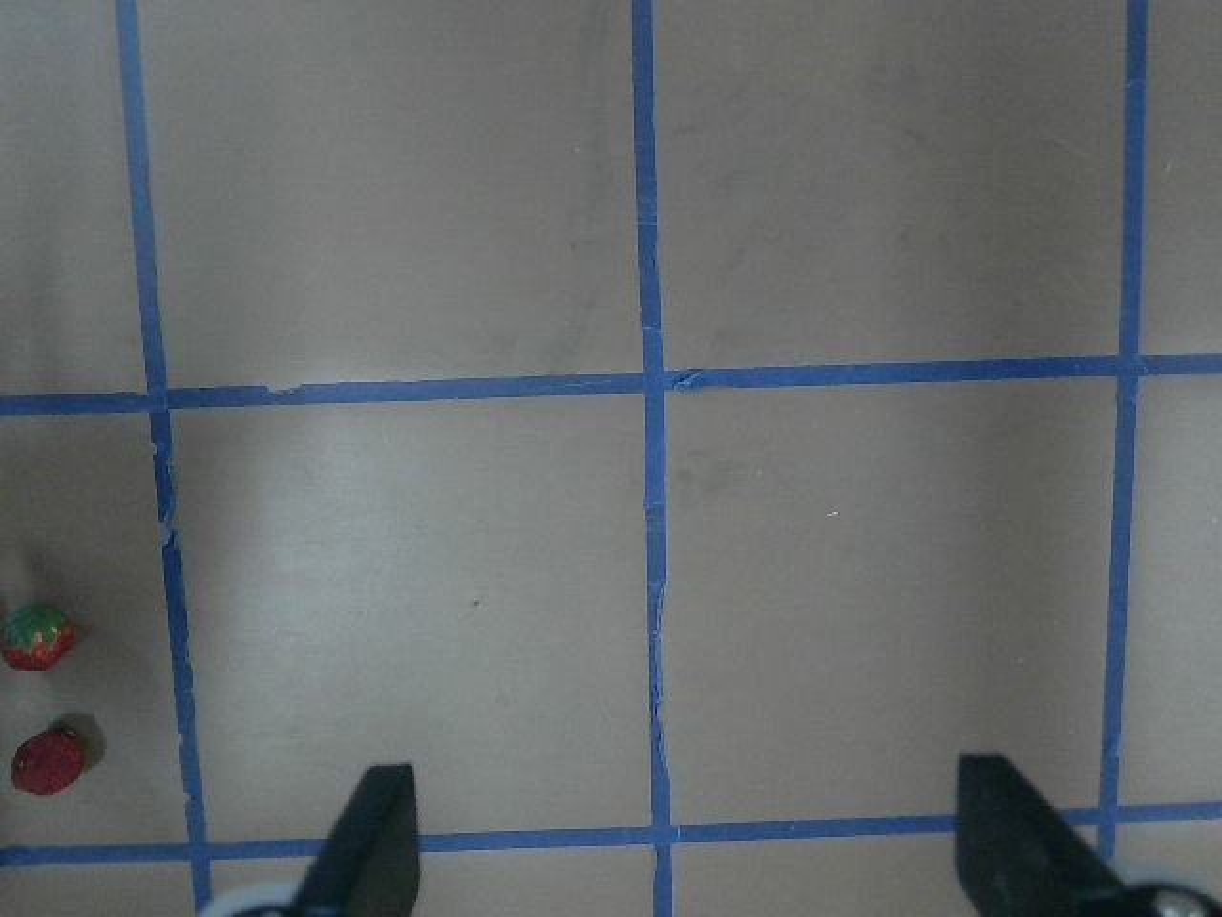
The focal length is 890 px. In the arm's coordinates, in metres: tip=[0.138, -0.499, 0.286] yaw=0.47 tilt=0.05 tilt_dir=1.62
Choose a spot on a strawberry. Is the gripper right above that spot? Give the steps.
Strawberry: at (41, 635)
Spot straight below the gripper: (632, 543)
Error right in the picture ≈ -0.289 m
Error up in the picture ≈ -0.035 m
Picture right, in the arm's axes = (cos(yaw), sin(yaw)) = (cos(0.47), sin(0.47)) = (0.892, 0.453)
Picture up, in the arm's axes = (-sin(yaw), cos(yaw)) = (-0.453, 0.892)
Move = error right · picture right + error up · picture up = -0.289 · (0.892, 0.453) + (-0.035) · (-0.453, 0.892) = (-0.242, -0.162) m
New position = tip + move = (0.138, -0.499) + (-0.242, -0.162) = (-0.104, -0.661) m
Distance to move = √((-0.242)² + (-0.162)²) = 0.291 m
Lined up (within 0.02 m)? 0.291 ≥ 0.02, so no
